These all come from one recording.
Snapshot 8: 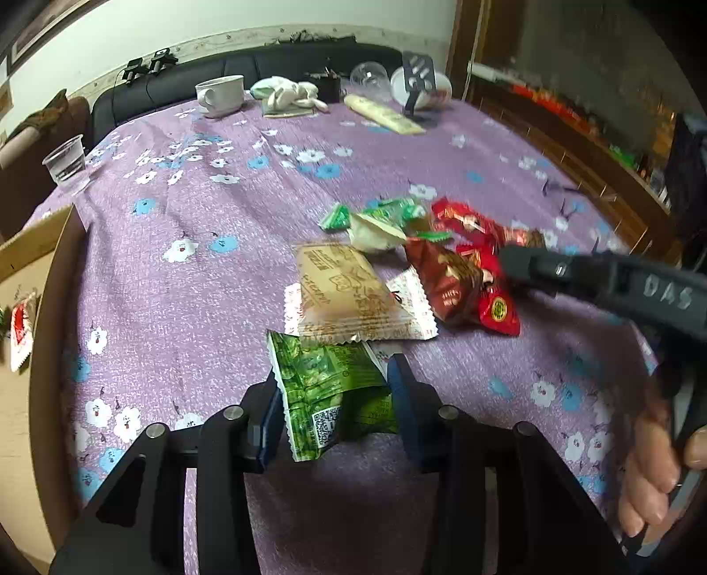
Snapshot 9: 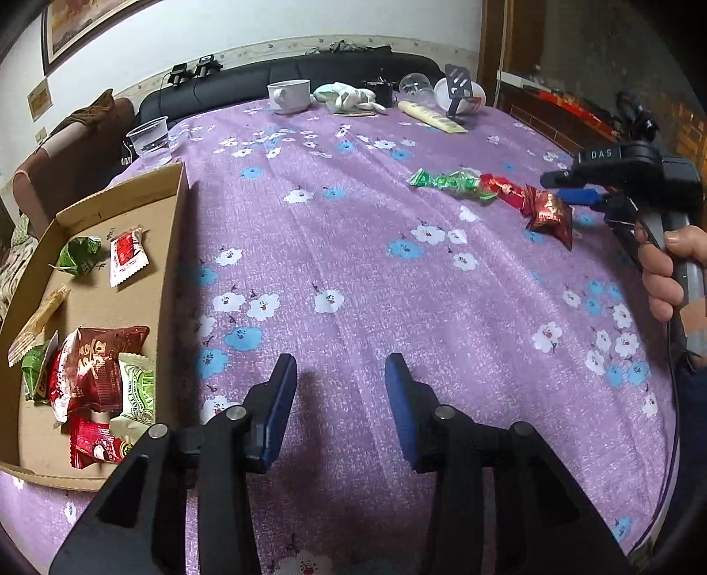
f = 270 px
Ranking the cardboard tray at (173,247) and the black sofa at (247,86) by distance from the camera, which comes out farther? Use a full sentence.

Ranking the cardboard tray at (173,247) and the black sofa at (247,86) by depth, the farther comes out as the black sofa.

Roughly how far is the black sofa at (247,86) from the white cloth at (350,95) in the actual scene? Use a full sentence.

The segment joining the black sofa at (247,86) and the white cloth at (350,95) has a length of 110.2 cm.

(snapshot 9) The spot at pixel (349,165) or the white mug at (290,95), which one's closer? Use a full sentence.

Between the white mug at (290,95) and the spot at pixel (349,165), the one more in the foreground is the spot at pixel (349,165).

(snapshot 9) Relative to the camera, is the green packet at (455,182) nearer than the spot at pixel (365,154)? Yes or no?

yes

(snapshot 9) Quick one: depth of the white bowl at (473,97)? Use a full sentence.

The distance from the camera to the white bowl at (473,97) is 38.6 cm.

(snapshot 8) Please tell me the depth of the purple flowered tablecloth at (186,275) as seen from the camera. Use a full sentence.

From the lens, the purple flowered tablecloth at (186,275) is about 15.8 cm away.

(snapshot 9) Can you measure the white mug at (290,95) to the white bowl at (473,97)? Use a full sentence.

As the crow flies, the white mug at (290,95) to the white bowl at (473,97) is 35.5 cm.

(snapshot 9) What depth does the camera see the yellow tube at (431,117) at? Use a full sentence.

The depth of the yellow tube at (431,117) is 38.9 cm.

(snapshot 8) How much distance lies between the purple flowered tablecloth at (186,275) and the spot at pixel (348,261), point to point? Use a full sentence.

The actual distance between the purple flowered tablecloth at (186,275) and the spot at pixel (348,261) is close to 10.6 cm.

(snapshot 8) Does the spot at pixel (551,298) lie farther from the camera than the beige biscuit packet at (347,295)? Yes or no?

yes

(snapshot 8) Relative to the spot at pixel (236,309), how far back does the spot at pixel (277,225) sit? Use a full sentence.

With the spot at pixel (236,309) set to zero depth, the spot at pixel (277,225) sits at 4.3 cm.

